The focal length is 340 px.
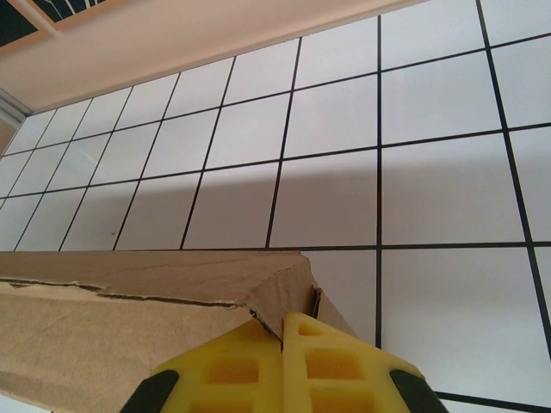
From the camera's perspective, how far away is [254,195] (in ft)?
1.14

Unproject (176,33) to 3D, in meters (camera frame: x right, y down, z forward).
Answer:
(-0.151, -0.268, 0.513)

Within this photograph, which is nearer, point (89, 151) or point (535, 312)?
point (535, 312)

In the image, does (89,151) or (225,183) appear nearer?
(225,183)

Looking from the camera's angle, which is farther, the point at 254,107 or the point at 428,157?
the point at 254,107

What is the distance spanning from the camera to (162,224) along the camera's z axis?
38.2 cm

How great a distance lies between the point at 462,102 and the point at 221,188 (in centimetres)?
24.8

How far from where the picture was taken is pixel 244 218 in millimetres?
339

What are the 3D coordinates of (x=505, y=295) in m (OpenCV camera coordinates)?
(0.152, 0.056, 0.221)

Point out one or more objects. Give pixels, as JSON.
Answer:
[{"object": "box", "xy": [129, 301]}]

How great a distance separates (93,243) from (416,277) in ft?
1.20

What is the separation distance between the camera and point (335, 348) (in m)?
0.07

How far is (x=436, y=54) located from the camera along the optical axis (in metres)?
0.34

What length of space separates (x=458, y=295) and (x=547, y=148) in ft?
0.44

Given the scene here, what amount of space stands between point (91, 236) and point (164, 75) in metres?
0.28

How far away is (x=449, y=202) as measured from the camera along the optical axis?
0.27 meters

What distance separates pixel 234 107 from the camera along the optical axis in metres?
0.43

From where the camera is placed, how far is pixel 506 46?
12.25 inches
